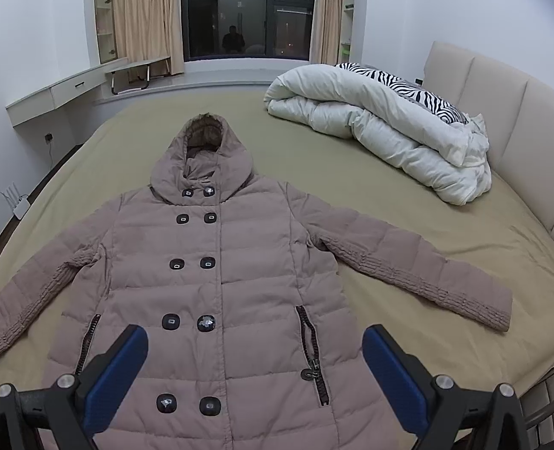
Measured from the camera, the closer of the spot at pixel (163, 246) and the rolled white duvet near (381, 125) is the spot at pixel (163, 246).
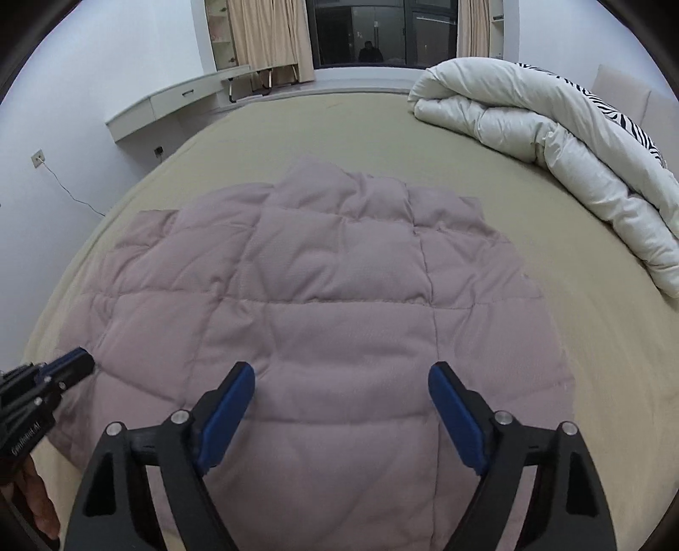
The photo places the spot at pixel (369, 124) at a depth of 60.3 cm.
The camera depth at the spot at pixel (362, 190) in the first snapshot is 63.8 cm.
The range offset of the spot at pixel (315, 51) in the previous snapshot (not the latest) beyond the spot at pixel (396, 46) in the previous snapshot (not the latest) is 53.3 cm.
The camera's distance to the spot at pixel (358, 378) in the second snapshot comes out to 13.1 cm.
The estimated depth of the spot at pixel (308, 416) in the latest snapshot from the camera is 12.0 cm.
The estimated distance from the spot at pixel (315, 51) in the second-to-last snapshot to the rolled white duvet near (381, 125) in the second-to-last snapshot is 206.6 cm.
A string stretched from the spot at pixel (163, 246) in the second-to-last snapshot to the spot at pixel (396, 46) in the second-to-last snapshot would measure 240.3 cm.
